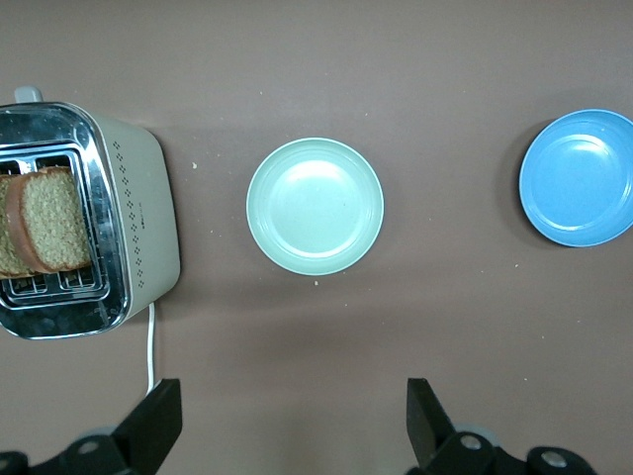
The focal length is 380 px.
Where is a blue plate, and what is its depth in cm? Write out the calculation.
Location: (577, 170)
Endpoints: (576, 112), (576, 245)
Size in the image = 245 - 112 = 133 px
True size ≈ 19.6 cm
Distance from the camera = focal length · true size / size in the image = 380 · 19.6 / 133 = 56.0 cm
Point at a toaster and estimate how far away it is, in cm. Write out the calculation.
Location: (115, 160)
Endpoints: (90, 113), (90, 333)
Size in the image = 333 - 113 = 220 px
True size ≈ 23.7 cm
Distance from the camera = focal length · true size / size in the image = 380 · 23.7 / 220 = 40.9 cm
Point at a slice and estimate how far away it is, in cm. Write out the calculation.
Location: (46, 230)
Endpoints: (34, 172), (56, 271)
Size in the image = √((56 - 34)² + (271 - 172)²) = 101 px
True size ≈ 9.9 cm
Distance from the camera = focal length · true size / size in the image = 380 · 9.9 / 101 = 37.2 cm
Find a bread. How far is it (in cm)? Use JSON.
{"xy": [12, 266], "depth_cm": 39.2}
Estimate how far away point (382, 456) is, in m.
0.641
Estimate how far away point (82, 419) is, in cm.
62.4
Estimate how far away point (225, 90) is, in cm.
55.3
